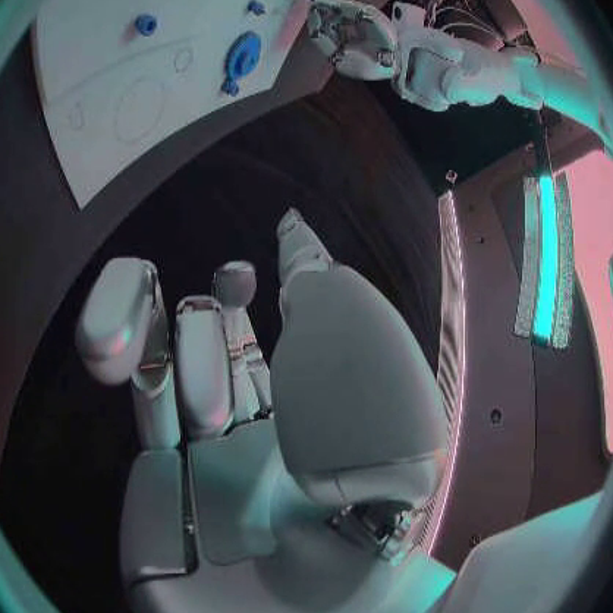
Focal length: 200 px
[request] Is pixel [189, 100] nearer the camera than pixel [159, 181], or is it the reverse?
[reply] Pixel [189, 100]
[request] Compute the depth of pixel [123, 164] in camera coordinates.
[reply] 14.4 centimeters
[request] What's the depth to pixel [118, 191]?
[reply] 16.6 centimeters
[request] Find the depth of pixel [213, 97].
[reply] 20.7 centimeters
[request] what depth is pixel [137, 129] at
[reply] 13.0 centimeters
